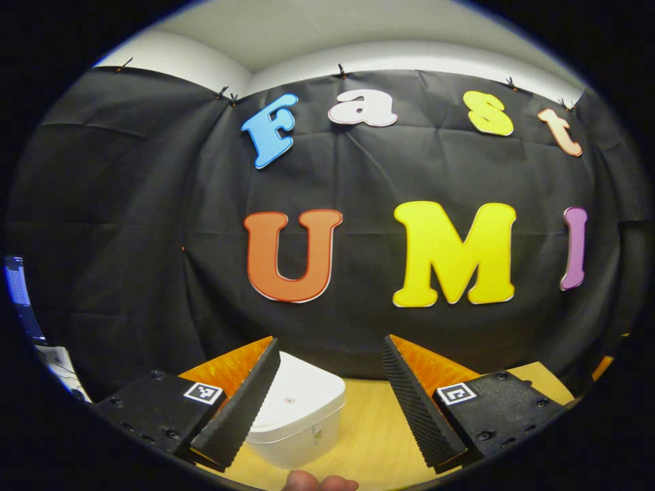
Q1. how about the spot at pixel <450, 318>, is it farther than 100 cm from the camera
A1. No

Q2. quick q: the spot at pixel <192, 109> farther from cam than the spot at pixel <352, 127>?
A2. Yes

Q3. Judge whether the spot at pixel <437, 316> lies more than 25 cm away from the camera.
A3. Yes

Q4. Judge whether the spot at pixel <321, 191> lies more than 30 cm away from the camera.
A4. Yes

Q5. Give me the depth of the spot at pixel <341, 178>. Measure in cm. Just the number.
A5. 55.4

